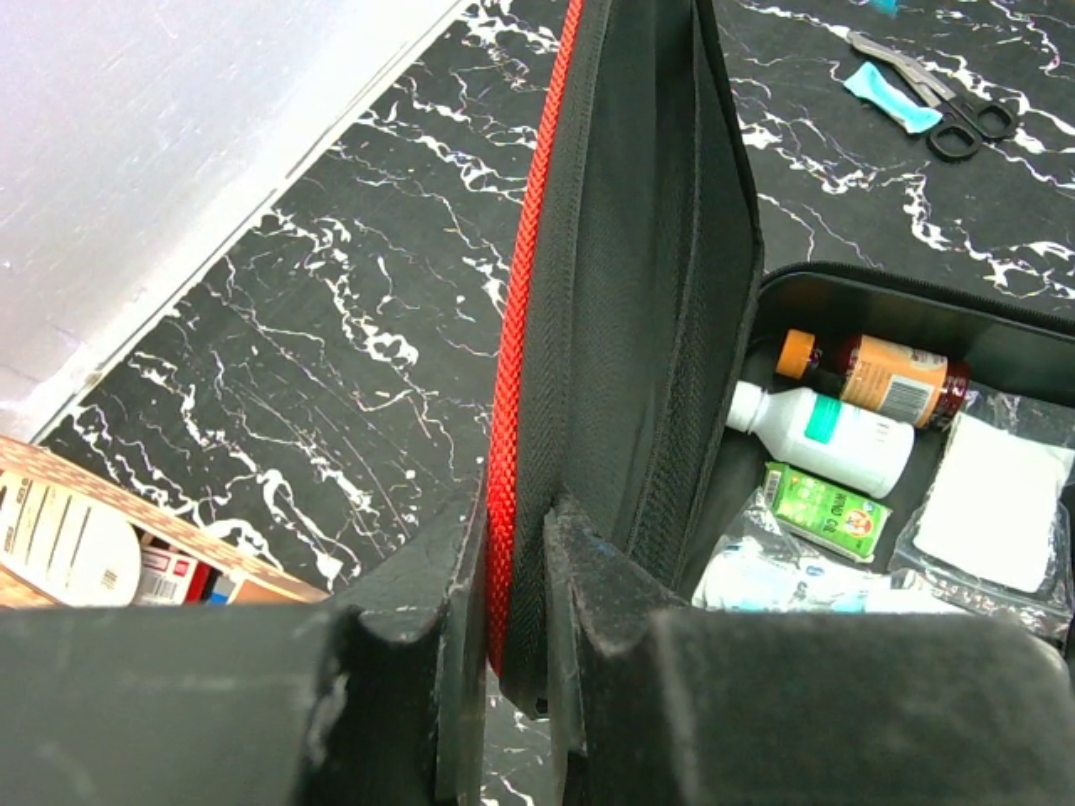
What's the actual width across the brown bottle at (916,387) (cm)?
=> Approximately 4.0 cm
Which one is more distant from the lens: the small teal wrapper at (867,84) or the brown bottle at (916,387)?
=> The small teal wrapper
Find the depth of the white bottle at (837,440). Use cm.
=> Approximately 36.5 cm
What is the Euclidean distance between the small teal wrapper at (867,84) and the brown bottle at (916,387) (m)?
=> Approximately 0.273 m
